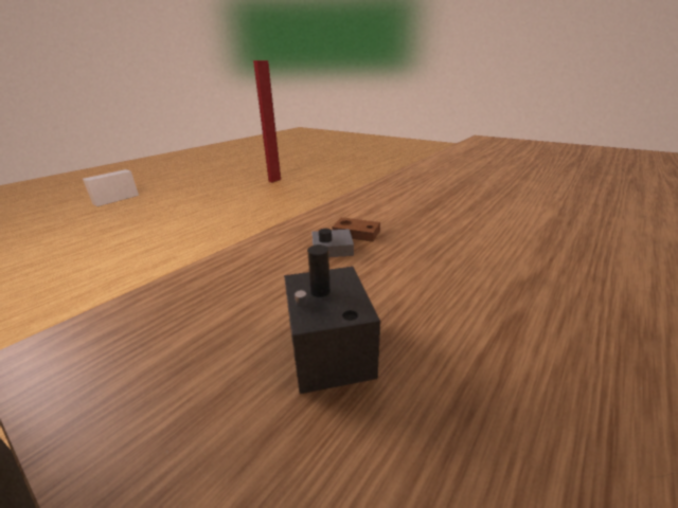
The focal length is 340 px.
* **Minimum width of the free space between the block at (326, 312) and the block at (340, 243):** 150 mm
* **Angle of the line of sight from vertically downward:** 61°
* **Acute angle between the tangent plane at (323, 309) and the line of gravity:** 90°
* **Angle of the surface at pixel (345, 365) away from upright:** 0°
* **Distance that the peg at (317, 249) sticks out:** 47 mm
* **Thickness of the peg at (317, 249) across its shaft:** 19 mm
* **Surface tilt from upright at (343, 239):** 89°
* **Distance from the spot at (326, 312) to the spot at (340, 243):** 240 mm
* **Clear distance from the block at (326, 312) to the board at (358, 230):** 202 mm
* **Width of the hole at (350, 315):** 14 mm
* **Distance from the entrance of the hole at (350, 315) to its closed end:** 5 mm
